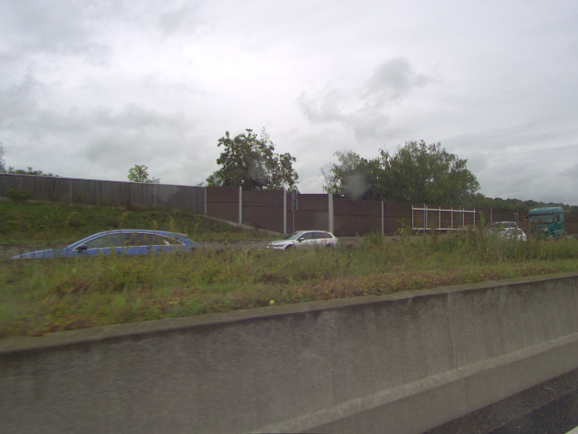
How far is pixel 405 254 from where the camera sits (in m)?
6.08

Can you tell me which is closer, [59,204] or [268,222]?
[59,204]

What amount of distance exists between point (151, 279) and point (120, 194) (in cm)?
2772

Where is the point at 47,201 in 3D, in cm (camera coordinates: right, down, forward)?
(-1702, -106, 2507)

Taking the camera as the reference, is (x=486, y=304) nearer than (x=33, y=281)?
Yes

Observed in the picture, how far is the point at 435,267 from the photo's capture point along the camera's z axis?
500 cm

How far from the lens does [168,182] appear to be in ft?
99.6

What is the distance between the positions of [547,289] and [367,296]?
2.48 metres

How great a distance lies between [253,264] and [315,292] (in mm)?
2521

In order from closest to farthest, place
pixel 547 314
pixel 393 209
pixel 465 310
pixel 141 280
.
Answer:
pixel 465 310, pixel 141 280, pixel 547 314, pixel 393 209

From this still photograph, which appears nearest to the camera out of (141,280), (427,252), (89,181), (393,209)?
(141,280)

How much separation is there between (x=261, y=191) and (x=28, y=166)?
17.7 meters

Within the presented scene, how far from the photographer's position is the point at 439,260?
5.88m

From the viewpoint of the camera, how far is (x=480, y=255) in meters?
6.17

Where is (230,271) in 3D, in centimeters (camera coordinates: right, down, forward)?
(-64, 57, 386)

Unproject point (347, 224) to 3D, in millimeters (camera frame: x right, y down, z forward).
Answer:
(5191, 618, 31568)

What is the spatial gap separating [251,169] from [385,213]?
13.7m

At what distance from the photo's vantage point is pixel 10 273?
4.32 m

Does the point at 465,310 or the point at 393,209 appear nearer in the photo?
the point at 465,310

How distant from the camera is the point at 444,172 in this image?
2392 inches

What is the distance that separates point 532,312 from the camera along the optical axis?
3.66 meters

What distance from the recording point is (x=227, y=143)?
39706 mm

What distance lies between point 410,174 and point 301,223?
30343mm
